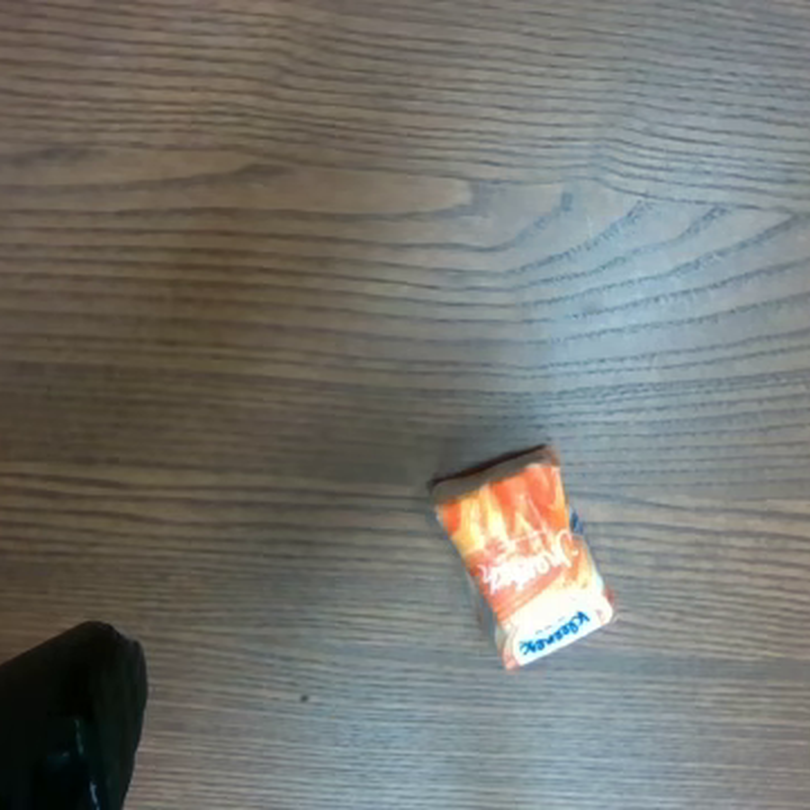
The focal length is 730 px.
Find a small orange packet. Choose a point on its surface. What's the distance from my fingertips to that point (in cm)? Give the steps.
Where the fingertips would meet: at (475, 666), depth ≈ 9.5 cm
Small orange packet: at (502, 505), depth ≈ 27.5 cm
Ahead = object depth - fingertip depth = 27.5 - 9.5 = 18.0 cm
Right of the fingertips ≈ 0.9 cm
Down from the fingertips ≈ 0.3 cm
Total distance = √(ahead² + right² + down²) = √(18.0² + 0.9² + 0.3²) = 18.0 cm
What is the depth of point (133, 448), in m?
0.293
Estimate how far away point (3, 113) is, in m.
0.272
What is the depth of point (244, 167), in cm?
28.1
